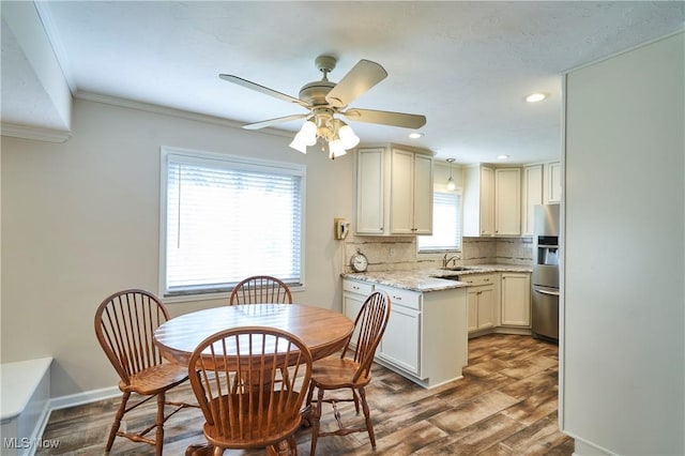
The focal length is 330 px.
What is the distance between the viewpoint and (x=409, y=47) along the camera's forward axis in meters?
1.84

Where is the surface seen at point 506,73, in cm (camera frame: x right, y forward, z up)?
(106, 213, 100)

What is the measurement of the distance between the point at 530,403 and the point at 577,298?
1187mm

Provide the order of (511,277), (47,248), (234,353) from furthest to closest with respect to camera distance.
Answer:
1. (511,277)
2. (47,248)
3. (234,353)

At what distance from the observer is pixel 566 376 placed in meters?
2.06

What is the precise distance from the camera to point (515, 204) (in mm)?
4906

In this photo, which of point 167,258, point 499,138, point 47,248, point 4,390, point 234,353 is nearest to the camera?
point 234,353

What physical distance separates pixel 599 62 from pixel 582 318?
4.93ft

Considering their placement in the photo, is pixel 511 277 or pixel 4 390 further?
pixel 511 277

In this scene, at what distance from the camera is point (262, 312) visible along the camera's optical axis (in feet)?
7.89

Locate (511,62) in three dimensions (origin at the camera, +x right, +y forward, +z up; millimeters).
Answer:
(1015, 1994, 996)

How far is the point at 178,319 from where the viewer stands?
218 centimetres

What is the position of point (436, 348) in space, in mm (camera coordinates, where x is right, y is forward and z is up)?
(839, 2965, -1078)

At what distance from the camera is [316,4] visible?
1.50m

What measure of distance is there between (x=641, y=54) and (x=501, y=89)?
0.76 meters

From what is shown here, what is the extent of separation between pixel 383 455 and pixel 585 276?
1.62 meters

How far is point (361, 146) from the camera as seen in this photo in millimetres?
3947

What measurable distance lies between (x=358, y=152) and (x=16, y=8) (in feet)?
9.99

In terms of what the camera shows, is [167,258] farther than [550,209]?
No

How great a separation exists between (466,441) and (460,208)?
138 inches

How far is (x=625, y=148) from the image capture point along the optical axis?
1.82 metres

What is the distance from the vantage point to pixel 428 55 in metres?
1.92
